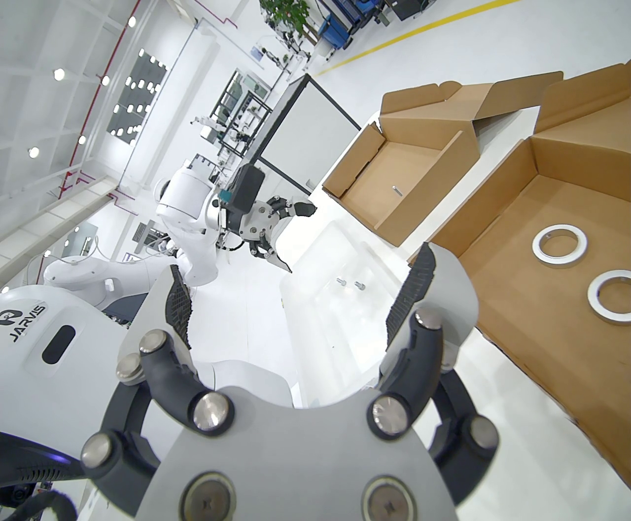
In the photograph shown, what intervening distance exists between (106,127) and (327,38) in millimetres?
4797

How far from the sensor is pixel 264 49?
4.486m

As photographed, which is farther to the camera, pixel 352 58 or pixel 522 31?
pixel 352 58

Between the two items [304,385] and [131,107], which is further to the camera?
[131,107]

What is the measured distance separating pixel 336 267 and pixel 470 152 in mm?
336

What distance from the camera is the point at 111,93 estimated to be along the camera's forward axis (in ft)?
14.244

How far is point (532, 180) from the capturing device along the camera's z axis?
0.978 ft

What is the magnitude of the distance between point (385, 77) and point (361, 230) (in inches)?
112.41

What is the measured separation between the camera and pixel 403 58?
7.846 feet

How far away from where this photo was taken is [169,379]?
0.064 metres

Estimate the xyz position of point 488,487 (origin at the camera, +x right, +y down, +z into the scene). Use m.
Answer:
(0.184, 0.231, 0.204)

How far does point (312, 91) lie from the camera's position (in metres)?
0.944

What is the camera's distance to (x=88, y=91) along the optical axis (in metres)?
4.068

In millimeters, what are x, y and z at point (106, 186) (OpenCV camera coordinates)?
(-4413, -1501, 5191)

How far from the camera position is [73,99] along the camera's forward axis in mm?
3834

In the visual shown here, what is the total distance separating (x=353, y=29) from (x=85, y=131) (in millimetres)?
5609

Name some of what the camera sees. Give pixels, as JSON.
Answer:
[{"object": "ring box", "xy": [517, 306]}]

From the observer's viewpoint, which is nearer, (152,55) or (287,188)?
(287,188)
